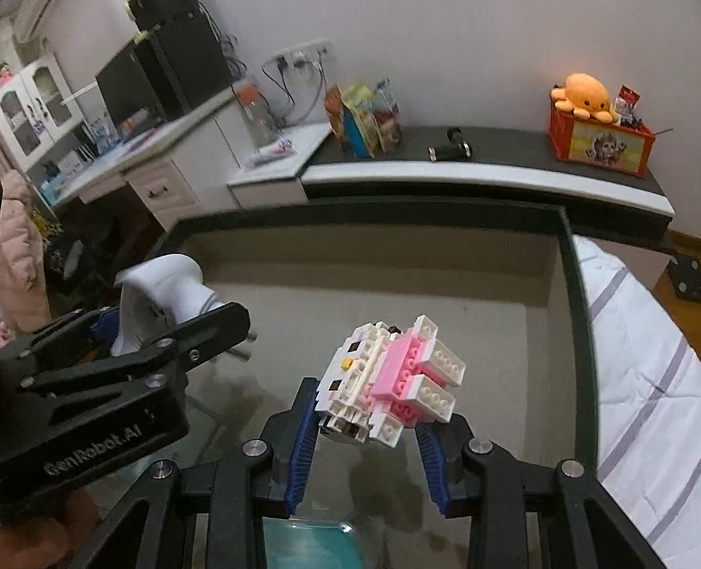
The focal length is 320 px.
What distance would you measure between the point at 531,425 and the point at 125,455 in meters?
0.17

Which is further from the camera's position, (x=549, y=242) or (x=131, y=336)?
(x=549, y=242)

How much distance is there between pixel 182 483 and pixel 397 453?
104 mm

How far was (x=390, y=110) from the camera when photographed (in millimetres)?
872

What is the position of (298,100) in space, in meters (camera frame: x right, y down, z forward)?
(-0.208, -0.722, 1.092)

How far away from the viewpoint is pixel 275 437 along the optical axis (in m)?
0.08

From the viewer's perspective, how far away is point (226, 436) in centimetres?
16.3

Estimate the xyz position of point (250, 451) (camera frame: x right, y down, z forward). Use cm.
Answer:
(-2.7, 4.3, 7.2)

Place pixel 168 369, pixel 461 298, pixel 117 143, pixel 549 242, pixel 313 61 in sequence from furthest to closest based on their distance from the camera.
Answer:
pixel 117 143, pixel 313 61, pixel 461 298, pixel 549 242, pixel 168 369

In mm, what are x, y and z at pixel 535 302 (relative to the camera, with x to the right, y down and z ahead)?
(109, 9, 166)

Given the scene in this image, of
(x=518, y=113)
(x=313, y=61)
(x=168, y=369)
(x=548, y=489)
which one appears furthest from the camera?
(x=313, y=61)

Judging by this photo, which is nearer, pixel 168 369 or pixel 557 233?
pixel 168 369

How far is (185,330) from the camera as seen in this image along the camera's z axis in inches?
4.26

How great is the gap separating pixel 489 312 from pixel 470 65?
3.325ft

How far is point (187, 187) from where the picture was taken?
90.1 cm

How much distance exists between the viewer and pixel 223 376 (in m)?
0.19

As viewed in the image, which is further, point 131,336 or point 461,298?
point 461,298

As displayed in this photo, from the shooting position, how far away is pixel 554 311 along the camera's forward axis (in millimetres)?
142

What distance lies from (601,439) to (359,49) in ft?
3.85

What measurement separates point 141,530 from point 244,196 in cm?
114.9

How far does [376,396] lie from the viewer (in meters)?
0.09

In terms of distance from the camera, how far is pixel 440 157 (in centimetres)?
83.9

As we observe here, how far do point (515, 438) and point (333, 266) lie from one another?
0.16 meters
